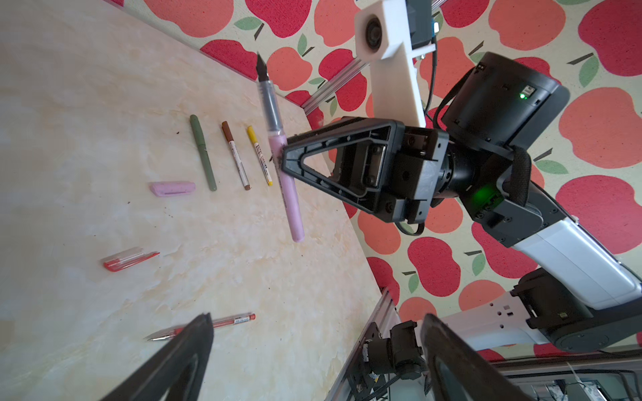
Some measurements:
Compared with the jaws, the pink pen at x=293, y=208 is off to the left.
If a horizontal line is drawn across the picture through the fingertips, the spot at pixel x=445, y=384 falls below it.
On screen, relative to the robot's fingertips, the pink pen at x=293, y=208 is higher.
